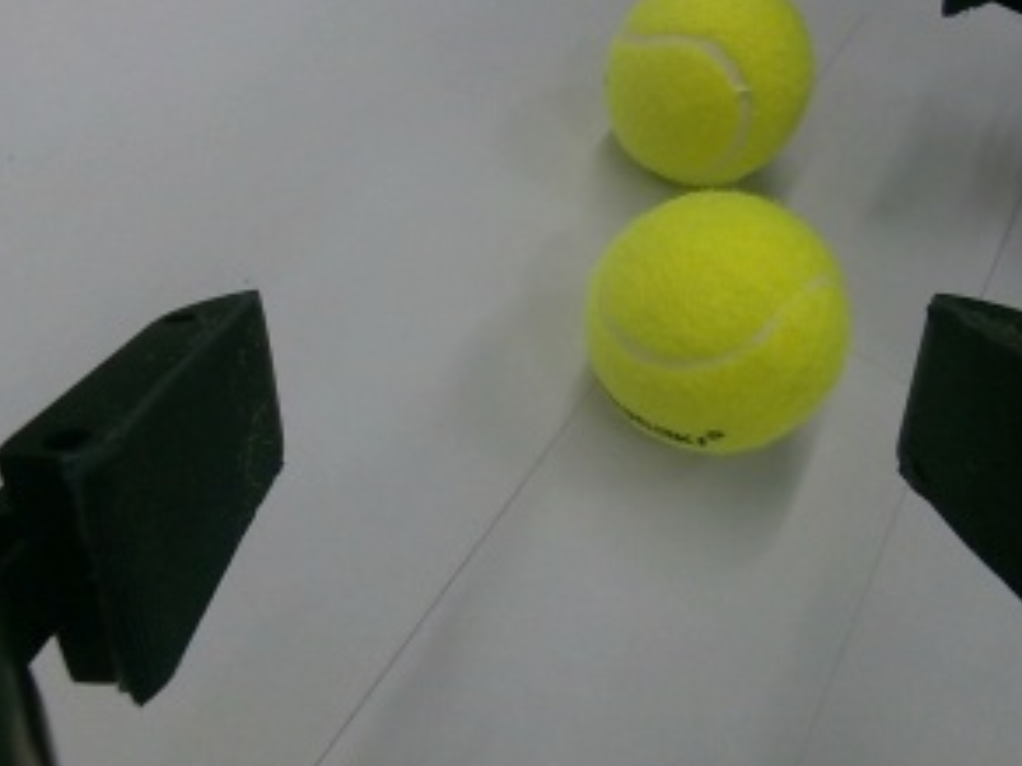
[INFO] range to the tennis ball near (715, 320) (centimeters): 16.9
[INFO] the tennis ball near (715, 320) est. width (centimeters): 6.2
